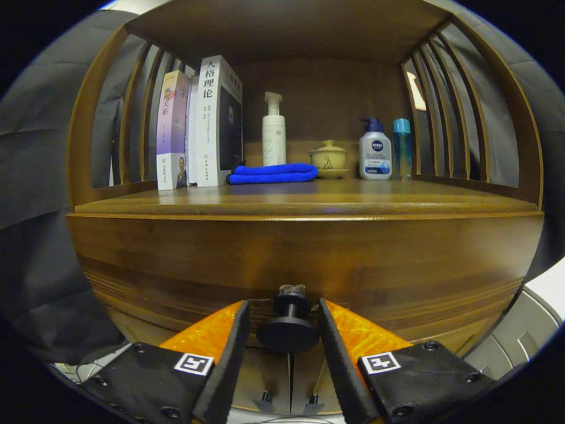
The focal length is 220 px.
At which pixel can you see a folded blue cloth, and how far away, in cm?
(273, 173), 32.8 cm

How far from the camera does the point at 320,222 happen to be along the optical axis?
12.8 cm

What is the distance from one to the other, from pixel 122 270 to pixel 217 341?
0.446 ft

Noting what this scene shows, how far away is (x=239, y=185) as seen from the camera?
0.307 meters

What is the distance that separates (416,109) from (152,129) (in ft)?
1.905

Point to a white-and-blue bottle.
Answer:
(374, 151)

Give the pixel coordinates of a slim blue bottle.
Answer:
(402, 147)

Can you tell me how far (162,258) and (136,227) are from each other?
3.6 centimetres

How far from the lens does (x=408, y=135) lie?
1.143 ft

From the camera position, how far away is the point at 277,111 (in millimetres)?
375

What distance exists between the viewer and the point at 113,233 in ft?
0.486

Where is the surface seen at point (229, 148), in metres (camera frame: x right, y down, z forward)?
(-0.095, -0.132, 0.366)

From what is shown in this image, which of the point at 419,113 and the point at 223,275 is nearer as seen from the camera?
the point at 223,275

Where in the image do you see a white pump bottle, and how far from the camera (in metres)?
(273, 134), 0.369 metres

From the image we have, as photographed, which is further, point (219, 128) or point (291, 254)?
point (219, 128)

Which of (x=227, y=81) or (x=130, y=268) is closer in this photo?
(x=130, y=268)

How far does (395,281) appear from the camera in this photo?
13.0 centimetres

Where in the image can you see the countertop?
[295,202]

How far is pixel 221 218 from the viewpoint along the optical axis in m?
0.135

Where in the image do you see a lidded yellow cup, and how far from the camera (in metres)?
(328, 158), 0.376 metres

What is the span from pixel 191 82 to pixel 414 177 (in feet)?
1.701

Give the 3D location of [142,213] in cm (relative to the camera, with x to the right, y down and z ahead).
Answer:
(-11.2, 0.1, 14.6)

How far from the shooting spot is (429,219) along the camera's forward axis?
12.0 centimetres
